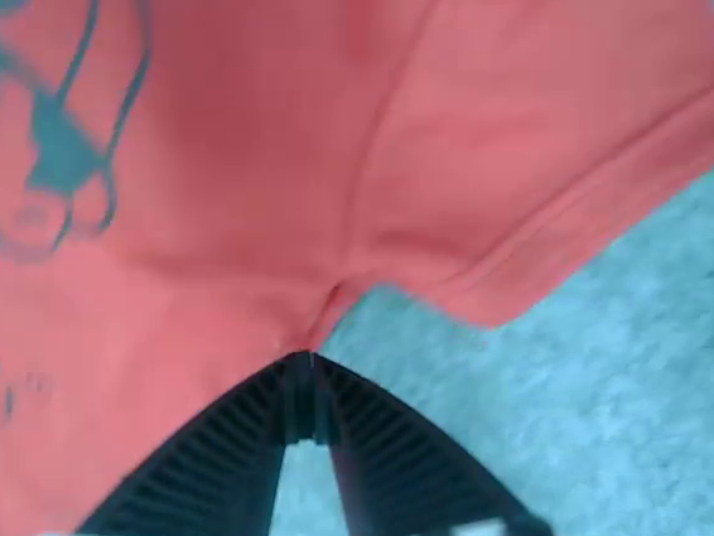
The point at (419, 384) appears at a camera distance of 19.8 centimeters.
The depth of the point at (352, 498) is 9.6 centimeters.
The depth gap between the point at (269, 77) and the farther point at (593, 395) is 2.9 centimeters.
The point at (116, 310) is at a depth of 19.0 centimeters.
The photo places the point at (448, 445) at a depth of 9.7 centimeters.
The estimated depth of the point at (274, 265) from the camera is 18.2 centimeters.
